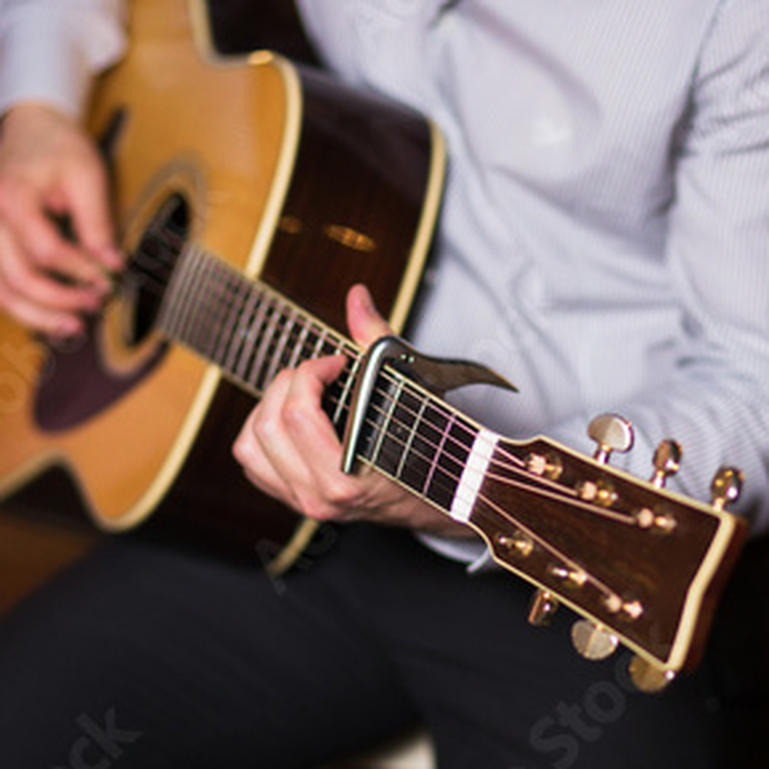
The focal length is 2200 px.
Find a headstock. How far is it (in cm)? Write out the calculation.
Position in the image: (613, 547)
Edges: (494, 457), (709, 619)
Span in pixels = sqrt((709 - 494)**2 + (619 - 457)**2) = 269 px
Real span ~ 17.5 cm
Depth = focal length * real span / span in pixels = 2200 * 17.5 / 269 = 143.1 cm
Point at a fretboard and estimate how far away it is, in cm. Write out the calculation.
Position in the image: (300, 338)
Edges: (171, 277), (473, 475)
Span in pixels = sqrt((473 - 171)**2 + (475 - 277)**2) = 361 px
Real span ~ 28.1 cm
Depth = focal length * real span / span in pixels = 2200 * 28.1 / 361 = 171.2 cm
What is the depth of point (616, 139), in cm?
172.9
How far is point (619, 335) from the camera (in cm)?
180.9
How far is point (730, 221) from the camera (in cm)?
169.5
